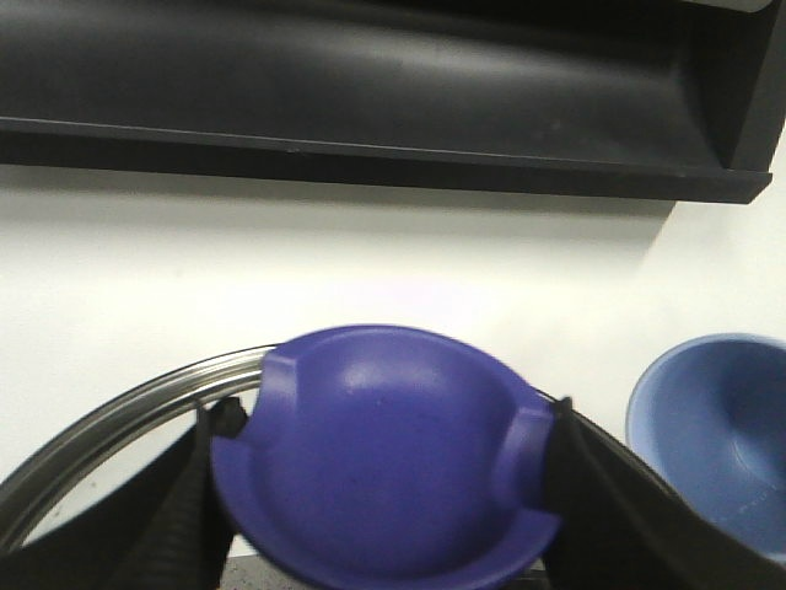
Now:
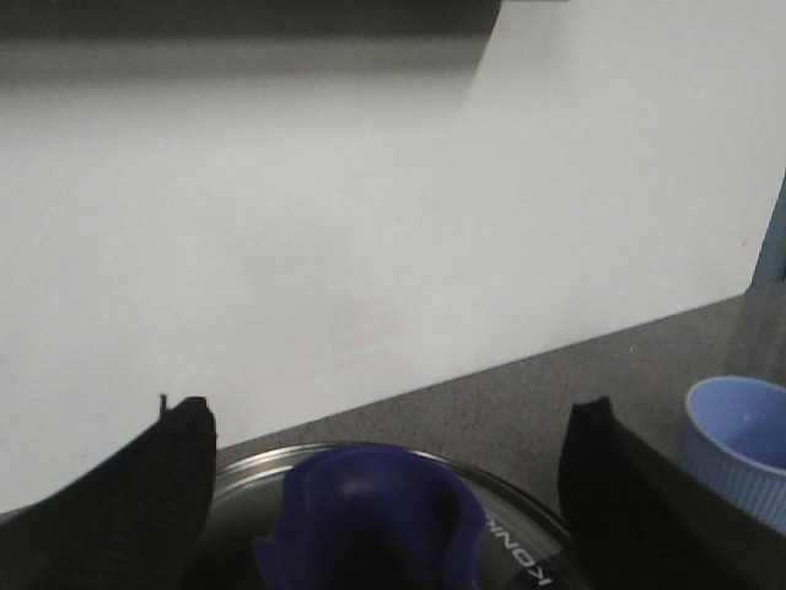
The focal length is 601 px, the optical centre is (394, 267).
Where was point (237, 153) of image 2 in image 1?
[443, 297]
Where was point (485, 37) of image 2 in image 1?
[662, 220]
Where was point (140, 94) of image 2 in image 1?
[383, 248]
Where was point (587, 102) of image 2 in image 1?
[751, 282]
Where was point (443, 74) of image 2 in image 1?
[621, 248]
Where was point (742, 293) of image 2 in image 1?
out of view
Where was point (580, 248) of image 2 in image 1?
hidden
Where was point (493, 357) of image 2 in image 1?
hidden
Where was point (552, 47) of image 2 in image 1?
[721, 233]
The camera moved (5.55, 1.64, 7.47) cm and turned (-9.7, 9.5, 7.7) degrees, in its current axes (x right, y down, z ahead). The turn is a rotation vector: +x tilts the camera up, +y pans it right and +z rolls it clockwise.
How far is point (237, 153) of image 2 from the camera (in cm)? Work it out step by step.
Same point in image 1: (443, 297)
Lens distortion: small
With the camera's turn undone = (443, 297) rotated by (9.7, -9.5, -7.7) degrees = (340, 195)
Shift in x = 340 − 237 = 103 px
Pixels from centre = 340 − 394 = -54 px
Depth = (focal length × move right − pixels from centre × move ahead) ÷ shift = (601 × 5.55 − (-54) × 7.47) ÷ 103 = (3335.55 − (-403.38)) ÷ 103 = 3738.93 ÷ 103 = 36.3 cm
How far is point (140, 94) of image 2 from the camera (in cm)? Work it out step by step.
Same point in image 1: (383, 248)
Lens distortion: small
With the camera's turn undone = (383, 248) rotated by (9.7, -9.5, -7.7) degrees = (271, 152)
Shift in x = 271 − 140 = 131 px
Pixels from centre = 271 − 394 = -123 px
Depth = (focal length × move right − pixels from centre × move ahead) ÷ shift = (601 × 5.55 − (-123) × 7.47) ÷ 131 = (3335.55 − (-918.81)) ÷ 131 = 4254.36 ÷ 131 = 32.5 cm
